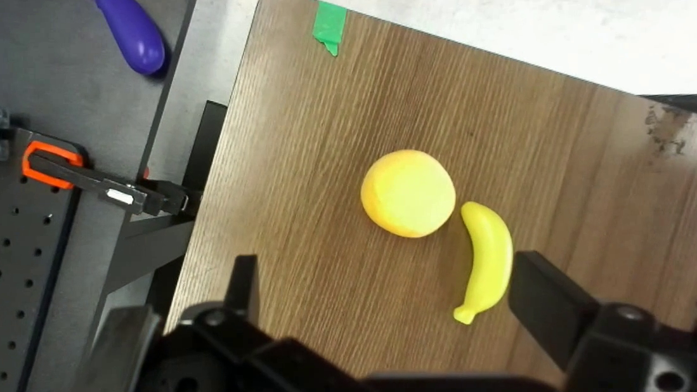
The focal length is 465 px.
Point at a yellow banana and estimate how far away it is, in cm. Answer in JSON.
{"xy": [486, 262], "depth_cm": 37.3}
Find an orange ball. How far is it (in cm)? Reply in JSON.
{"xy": [409, 194], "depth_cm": 33.6}
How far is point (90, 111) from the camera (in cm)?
37.0
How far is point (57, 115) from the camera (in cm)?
37.1
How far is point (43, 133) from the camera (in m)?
0.371
